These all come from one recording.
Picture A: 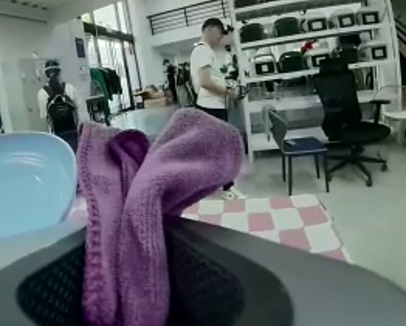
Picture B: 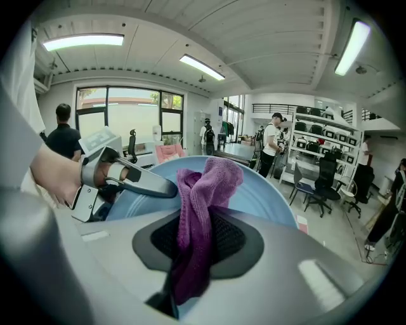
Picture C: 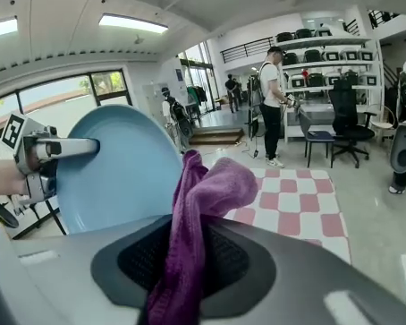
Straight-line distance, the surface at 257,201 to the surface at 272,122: 5 feet.
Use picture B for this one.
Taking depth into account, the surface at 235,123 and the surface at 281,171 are 14 feet apart.
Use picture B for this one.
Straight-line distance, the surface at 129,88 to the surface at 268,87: 14 feet.
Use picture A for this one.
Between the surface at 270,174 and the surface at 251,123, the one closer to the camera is the surface at 270,174.
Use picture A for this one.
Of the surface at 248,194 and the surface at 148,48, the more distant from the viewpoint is the surface at 148,48.
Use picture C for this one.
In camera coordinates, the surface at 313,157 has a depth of 6 feet.
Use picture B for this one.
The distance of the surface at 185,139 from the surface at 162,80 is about 7 feet.
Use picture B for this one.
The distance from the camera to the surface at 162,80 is 8 feet.
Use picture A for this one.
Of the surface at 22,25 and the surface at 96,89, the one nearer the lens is the surface at 22,25.
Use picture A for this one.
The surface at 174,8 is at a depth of 17 feet.
